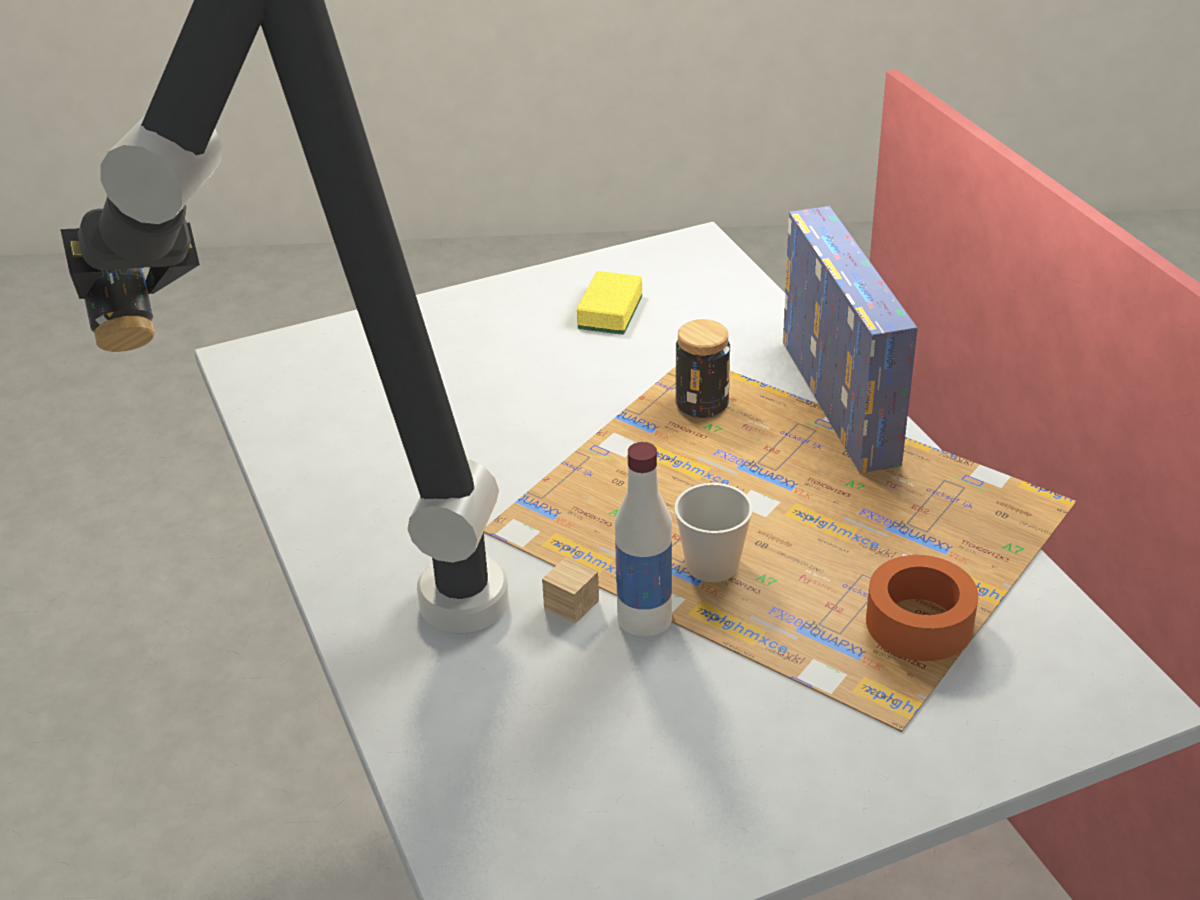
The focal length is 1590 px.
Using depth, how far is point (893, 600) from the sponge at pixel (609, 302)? 66 cm.
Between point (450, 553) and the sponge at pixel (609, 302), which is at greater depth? The sponge at pixel (609, 302).
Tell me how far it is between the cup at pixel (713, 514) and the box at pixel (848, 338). 28 cm.
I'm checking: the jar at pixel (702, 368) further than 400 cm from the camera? No.
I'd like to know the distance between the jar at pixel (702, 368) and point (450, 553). 47 cm.
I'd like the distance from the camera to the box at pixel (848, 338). 189 cm.
